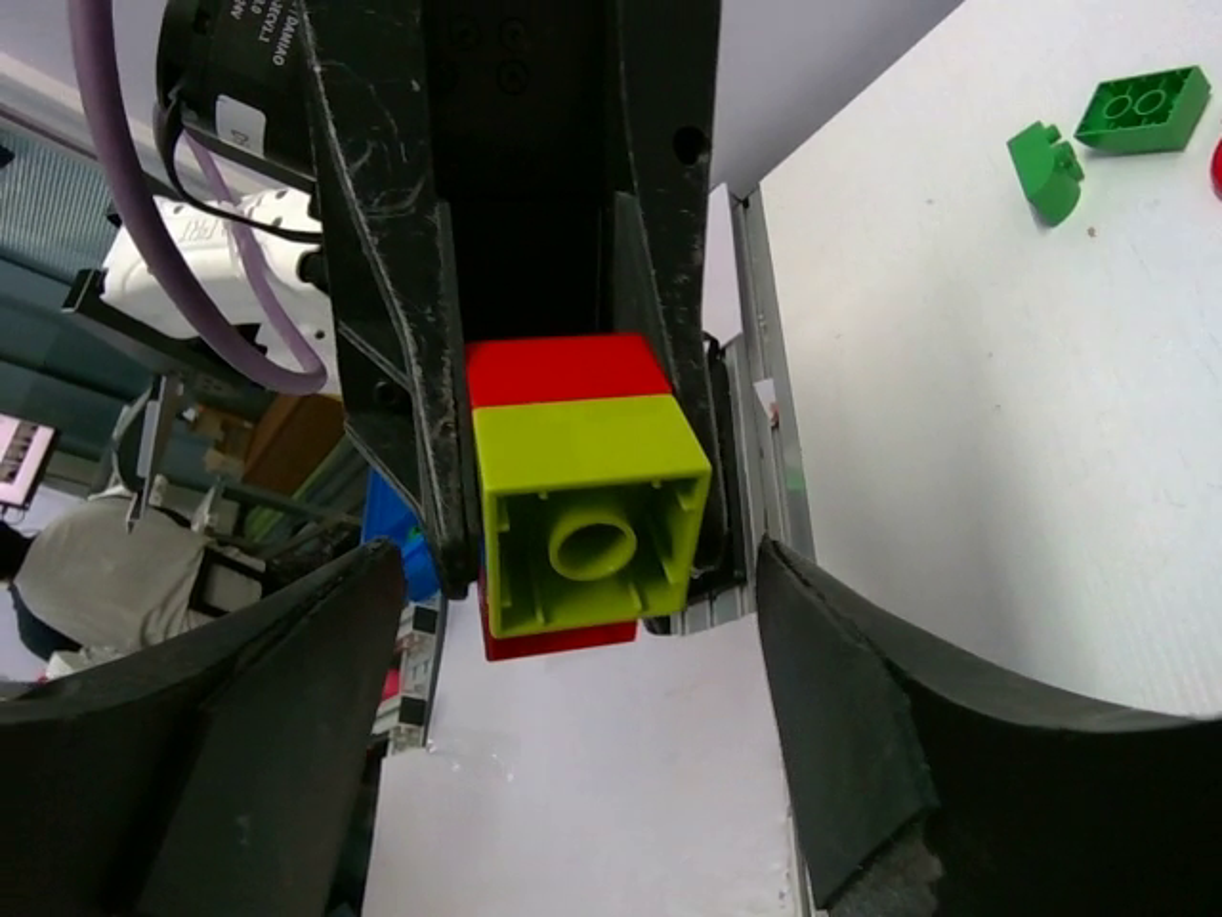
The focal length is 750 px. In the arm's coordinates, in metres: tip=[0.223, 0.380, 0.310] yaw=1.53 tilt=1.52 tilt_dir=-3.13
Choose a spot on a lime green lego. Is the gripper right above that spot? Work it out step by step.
Lime green lego: at (592, 486)
Spot straight below the gripper: (1151, 774)
Offset right in the image ≈ 0.038 m (measured in the arm's xy plane; from this camera angle, the point appears left of the landing spot)
Offset up in the image ≈ -0.014 m (measured in the arm's xy plane; from this camera angle, the point appears above the landing spot)
Image right, in the arm's axes = (cos(yaw), sin(yaw)) = (cos(1.53), sin(1.53)) = (0.041, 0.999)
Image up, in the arm's axes = (-sin(yaw), cos(yaw)) = (-0.999, 0.041)
Move = offset right * image right + offset up * image up = 0.038 * (0.041, 0.999) + (-0.014) * (-0.999, 0.041) = (0.016, 0.037) m
New position = tip + move = (0.223, 0.380) + (0.016, 0.037) = (0.239, 0.417) m
Distance to move = sqrt(0.016^2 + 0.037^2) = 0.040 m
Lined up (within 0.02 m)? 0.040 >= 0.02, so no
